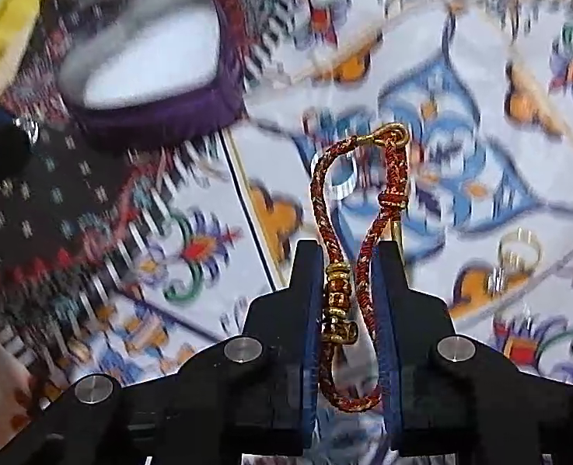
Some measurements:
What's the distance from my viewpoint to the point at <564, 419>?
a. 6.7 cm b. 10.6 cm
a
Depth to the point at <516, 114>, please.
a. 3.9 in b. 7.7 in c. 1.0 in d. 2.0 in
b
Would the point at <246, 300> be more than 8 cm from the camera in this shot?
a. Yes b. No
a
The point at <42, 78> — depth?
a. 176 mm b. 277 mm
b
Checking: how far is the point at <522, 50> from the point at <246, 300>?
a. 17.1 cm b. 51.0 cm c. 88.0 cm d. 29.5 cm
a
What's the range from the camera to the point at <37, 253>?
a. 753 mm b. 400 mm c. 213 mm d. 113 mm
c
